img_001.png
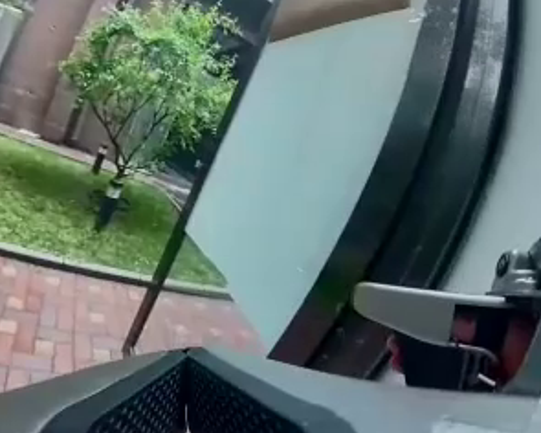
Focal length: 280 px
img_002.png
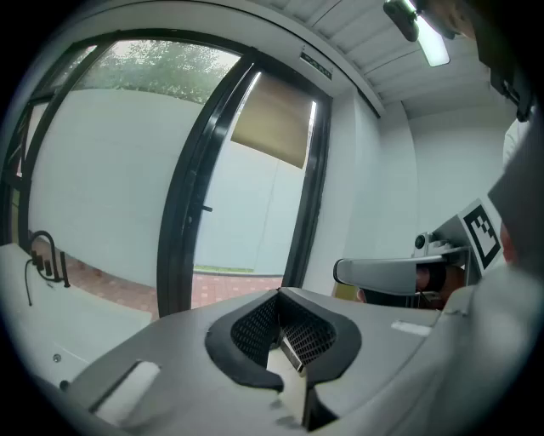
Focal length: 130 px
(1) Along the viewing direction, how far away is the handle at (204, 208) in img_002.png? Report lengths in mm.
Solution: 651 millimeters
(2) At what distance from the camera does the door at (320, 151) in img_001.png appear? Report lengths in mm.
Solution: 648 millimeters
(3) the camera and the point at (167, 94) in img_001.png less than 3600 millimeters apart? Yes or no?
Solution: yes
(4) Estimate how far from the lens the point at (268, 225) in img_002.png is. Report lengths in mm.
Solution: 833 millimeters
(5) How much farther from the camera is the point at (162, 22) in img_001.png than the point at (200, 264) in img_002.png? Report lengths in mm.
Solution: 1964 millimeters
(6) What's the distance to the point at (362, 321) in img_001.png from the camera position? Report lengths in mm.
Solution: 491 millimeters
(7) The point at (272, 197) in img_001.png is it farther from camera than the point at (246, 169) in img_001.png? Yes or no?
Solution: no
